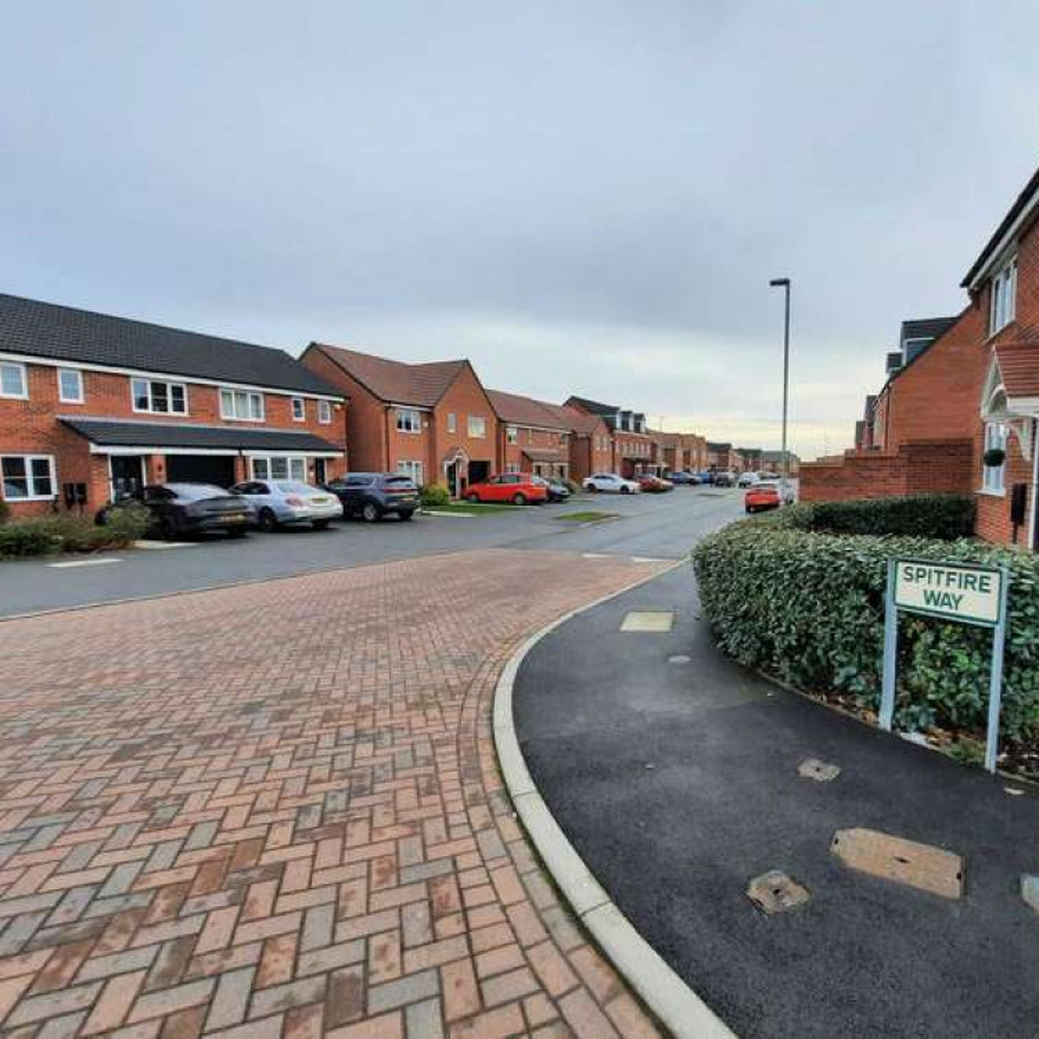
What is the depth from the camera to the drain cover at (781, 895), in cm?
279.7
